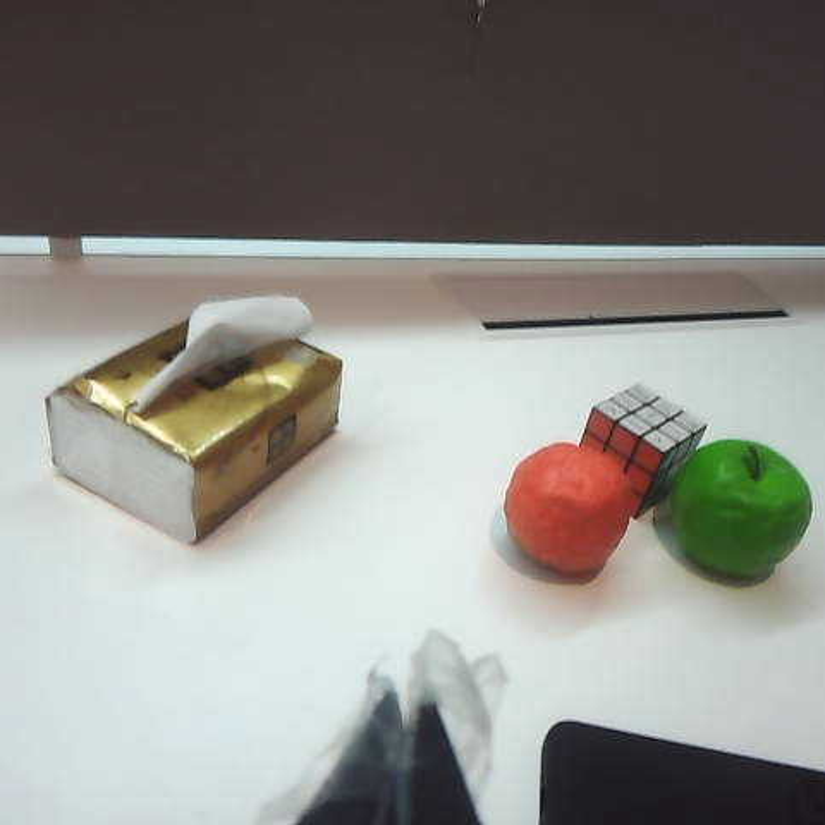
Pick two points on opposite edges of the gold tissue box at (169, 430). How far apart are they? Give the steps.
Real size ≈ 13.2 cm
Edges: (95, 491), (278, 341)
Size in the image = √((278 - 95)² + (491 - 341)²) = 237 px
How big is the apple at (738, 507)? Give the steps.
Real size ≈ 8.4 cm
Edges: (708, 569), (769, 447)
Size in the image = √((769 - 708)² + (569 - 447)²) = 136 px
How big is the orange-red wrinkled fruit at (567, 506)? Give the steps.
Real size ≈ 6.9 cm
Edges: (513, 479), (623, 534)
Size in the image = √((623 - 513)² + (534 - 479)²) = 123 px
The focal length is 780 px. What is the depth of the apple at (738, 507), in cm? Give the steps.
Distance from the camera = focal length · real size / size in the image = 780 · 8.4 / 136 = 48.2 cm
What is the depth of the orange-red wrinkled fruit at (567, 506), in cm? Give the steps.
Distance from the camera = focal length · real size / size in the image = 780 · 6.9 / 123 = 43.8 cm
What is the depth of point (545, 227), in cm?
79.5
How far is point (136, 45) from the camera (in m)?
0.55
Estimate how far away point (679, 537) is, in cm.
48.0
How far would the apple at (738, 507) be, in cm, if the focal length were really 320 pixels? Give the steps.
Distance from the camera = focal length · real size / size in the image = 320 · 8.4 / 136 = 19.8 cm
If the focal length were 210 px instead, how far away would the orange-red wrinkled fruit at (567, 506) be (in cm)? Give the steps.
Distance from the camera = focal length · real size / size in the image = 210 · 6.9 / 123 = 11.8 cm
